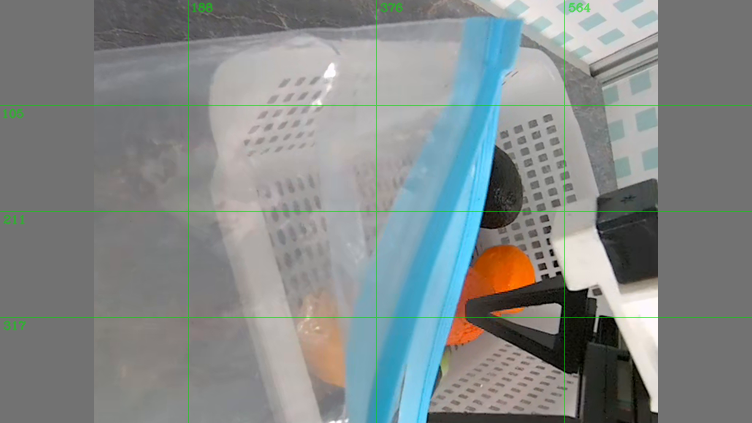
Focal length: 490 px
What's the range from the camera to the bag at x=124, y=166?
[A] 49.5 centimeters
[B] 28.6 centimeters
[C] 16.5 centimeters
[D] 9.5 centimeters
[B]
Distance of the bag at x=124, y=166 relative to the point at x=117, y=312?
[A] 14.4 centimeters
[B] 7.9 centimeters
[B]
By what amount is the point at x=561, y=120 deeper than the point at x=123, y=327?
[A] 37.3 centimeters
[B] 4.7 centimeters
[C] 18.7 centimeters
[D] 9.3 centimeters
[C]
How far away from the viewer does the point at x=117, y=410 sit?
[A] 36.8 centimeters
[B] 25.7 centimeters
[B]
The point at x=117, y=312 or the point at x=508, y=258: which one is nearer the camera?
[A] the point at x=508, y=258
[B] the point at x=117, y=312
[B]
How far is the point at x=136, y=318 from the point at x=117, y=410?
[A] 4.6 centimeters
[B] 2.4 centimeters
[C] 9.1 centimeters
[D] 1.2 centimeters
[A]
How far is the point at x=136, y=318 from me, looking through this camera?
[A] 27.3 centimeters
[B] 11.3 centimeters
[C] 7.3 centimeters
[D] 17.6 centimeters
[A]
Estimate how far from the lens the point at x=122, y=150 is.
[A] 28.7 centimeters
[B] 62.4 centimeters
[A]
